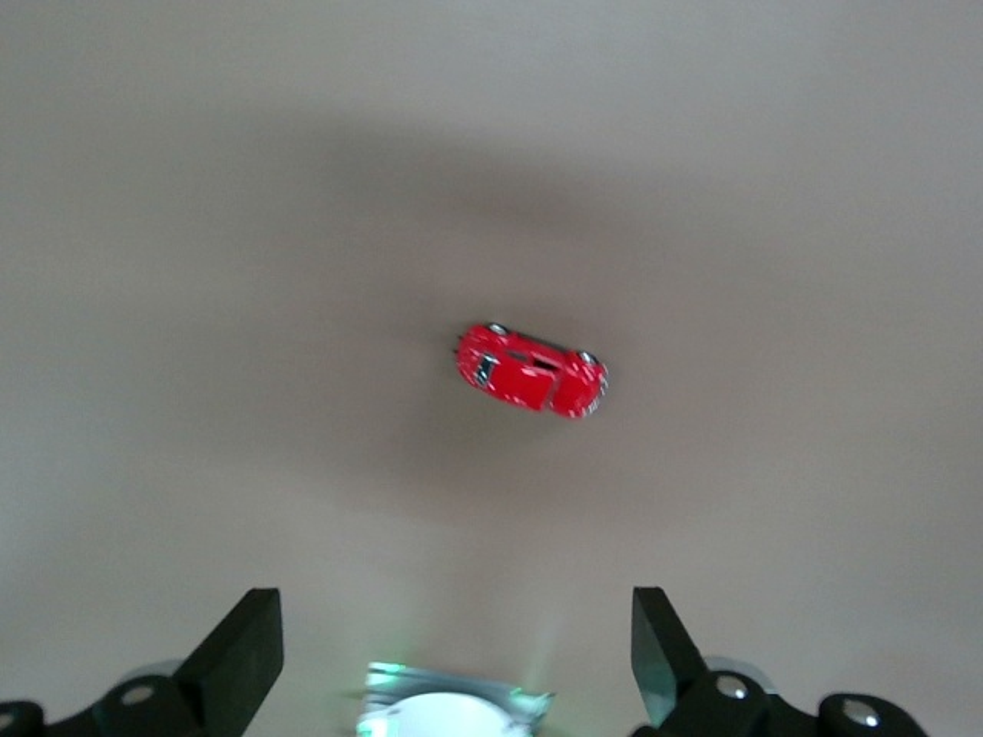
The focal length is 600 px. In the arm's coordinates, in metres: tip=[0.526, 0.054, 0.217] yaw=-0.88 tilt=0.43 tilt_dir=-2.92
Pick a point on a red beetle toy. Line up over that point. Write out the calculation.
Red beetle toy: at (532, 370)
Where the gripper would land: (550, 319)
Error right in the image: about -0.008 m
Error up in the image: about -0.022 m
Image right, in the arm's axes = (cos(yaw), sin(yaw)) = (cos(-0.88), sin(-0.88)) = (0.637, -0.771)
Image up, in the arm's axes = (-sin(yaw), cos(yaw)) = (0.771, 0.637)
Move = error right * image right + error up * image up = -0.008 * (0.637, -0.771) + (-0.022) * (0.771, 0.637) = (-0.022, -0.008) m
Target = tip + move = (0.526, 0.054) + (-0.022, -0.008) = (0.504, 0.046) m
Distance to move = sqrt((-0.022)^2 + (-0.008)^2) = 0.023 m
Lined up already (within 0.02 m)? 0.023 >= 0.02, so no
